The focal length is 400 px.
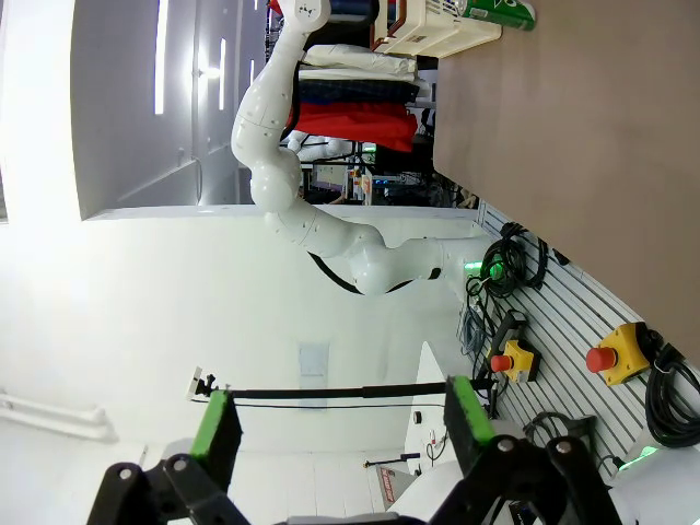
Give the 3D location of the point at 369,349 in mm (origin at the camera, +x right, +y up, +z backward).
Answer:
(102, -433, -2146)

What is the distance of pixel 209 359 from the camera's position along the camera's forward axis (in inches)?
82.62

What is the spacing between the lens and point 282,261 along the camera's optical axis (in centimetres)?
191.3

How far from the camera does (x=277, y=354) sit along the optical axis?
2.116 metres

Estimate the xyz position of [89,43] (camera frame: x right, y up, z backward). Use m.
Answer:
(-1.494, 1.302, -1.612)

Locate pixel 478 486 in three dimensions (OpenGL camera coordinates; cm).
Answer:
(3.4, -5.6, -8.9)

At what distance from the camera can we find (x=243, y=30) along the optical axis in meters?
5.174

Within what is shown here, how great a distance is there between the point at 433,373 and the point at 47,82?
234.4 centimetres

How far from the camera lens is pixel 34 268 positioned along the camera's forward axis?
5.950 feet

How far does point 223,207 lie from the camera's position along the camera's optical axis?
201.3 cm

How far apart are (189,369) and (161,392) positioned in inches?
12.26

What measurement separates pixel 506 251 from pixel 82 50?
230.0 centimetres

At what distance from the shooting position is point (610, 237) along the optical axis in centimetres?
41.9

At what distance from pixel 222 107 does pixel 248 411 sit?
152.34 inches

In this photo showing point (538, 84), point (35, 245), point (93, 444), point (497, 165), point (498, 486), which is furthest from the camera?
point (93, 444)

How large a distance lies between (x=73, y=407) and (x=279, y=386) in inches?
63.45

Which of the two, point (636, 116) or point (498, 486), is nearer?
point (498, 486)

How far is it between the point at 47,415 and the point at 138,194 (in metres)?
1.834

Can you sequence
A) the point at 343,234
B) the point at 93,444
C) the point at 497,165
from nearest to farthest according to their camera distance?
1. the point at 497,165
2. the point at 343,234
3. the point at 93,444

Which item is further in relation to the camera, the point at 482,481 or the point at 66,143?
the point at 66,143

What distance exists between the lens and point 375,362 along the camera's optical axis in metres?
2.190

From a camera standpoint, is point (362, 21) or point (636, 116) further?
point (362, 21)

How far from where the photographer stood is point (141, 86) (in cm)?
240.6
